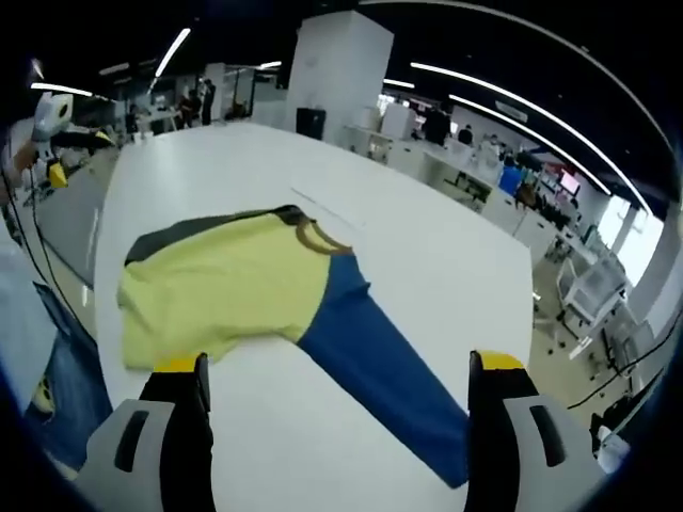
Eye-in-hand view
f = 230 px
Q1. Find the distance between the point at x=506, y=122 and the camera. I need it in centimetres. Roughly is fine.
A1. Somewhere near 462 cm.

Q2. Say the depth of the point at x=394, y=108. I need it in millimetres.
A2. Approximately 2078 mm.

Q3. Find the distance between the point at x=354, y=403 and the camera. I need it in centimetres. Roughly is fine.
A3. It's roughly 23 cm from the lens.

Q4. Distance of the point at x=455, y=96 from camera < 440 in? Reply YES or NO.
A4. YES

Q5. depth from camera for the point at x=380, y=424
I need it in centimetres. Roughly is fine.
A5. Close to 21 cm.

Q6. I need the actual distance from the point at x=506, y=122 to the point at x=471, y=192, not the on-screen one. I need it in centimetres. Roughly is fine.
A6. Just about 395 cm.

